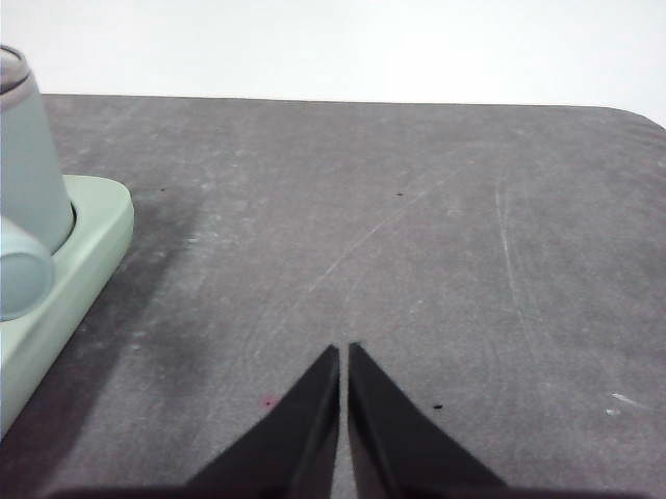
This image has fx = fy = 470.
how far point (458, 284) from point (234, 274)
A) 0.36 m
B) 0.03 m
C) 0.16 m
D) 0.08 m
C
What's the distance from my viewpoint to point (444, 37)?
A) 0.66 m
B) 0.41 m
A
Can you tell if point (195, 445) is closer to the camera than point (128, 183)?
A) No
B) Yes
B
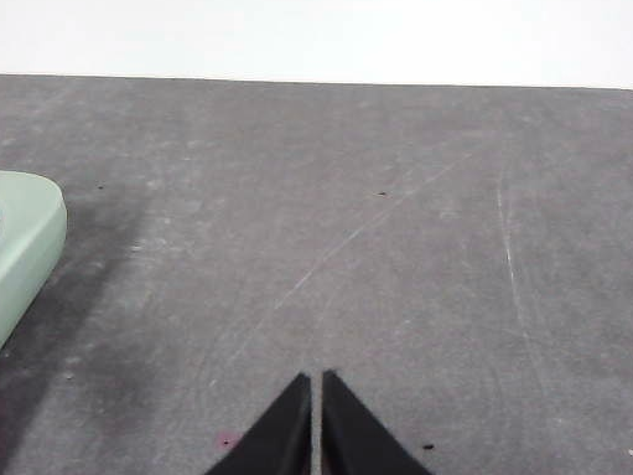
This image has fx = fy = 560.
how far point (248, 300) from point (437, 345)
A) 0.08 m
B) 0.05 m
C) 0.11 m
C
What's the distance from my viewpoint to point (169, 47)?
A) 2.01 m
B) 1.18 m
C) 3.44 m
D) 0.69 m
D
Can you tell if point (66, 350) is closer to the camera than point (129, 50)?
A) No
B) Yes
B
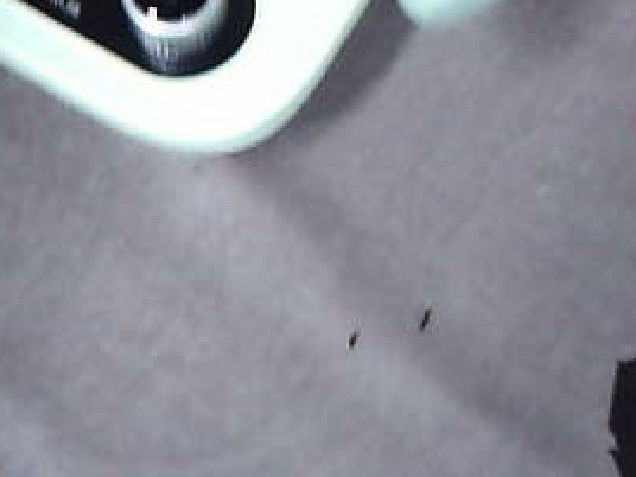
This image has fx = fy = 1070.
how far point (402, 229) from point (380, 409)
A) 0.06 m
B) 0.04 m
A
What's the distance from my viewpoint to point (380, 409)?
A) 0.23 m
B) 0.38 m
B
